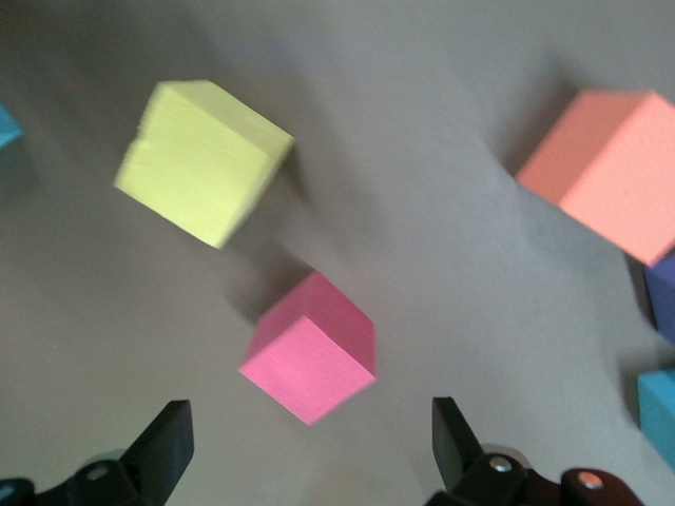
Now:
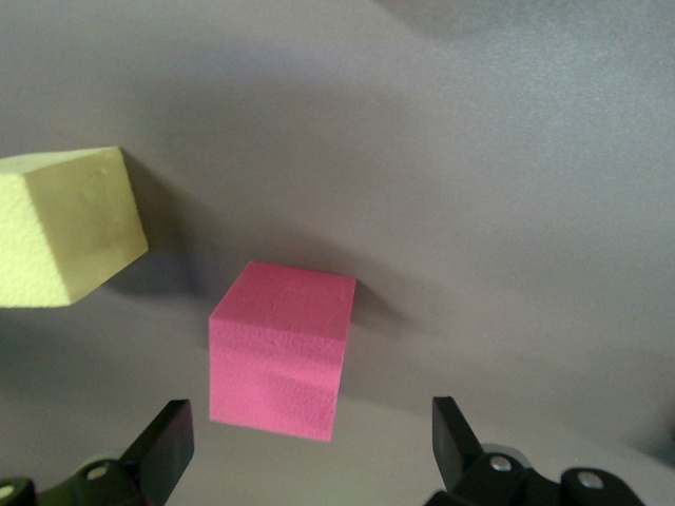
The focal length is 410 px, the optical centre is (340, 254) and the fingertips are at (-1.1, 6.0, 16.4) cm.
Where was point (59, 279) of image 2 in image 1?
[225, 227]
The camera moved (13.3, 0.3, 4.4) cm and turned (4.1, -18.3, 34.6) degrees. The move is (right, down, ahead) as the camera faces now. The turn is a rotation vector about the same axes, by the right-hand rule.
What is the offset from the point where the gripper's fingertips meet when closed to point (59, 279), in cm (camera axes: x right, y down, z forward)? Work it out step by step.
In image 1: (225, 227)
Lens distortion: small
Corrected for the turn = (225, 227) rotated by (-4.1, 18.3, -34.6) degrees = (365, 285)
Parallax in x = 365 − 59 = 306 px
Pixels from centre = 365 − 340 = 25 px
Depth = (focal length × move right − pixels from centre × move ahead) ÷ parallax = (410 × 13.3 − 25 × 4.4) ÷ 306 = (5453 − 110) ÷ 306 = 5343 ÷ 306 = 17.5 cm
Right of the camera = (x − centre x) × depth ÷ focal length = (59 − 340) × 17.5 ÷ 410 = -12.0 cm
Down from the camera = (y − centre y) × depth ÷ focal length = (279 − 254) × 17.5 ÷ 410 = 1.1 cm
From the fingertips = (right, down, depth) − fingertips = (-12.0, 1.1, 17.5) − (-1.1, 6.0, 16.4) = (-10.9, -4.9, 1.1) cm
Between the fingers? no
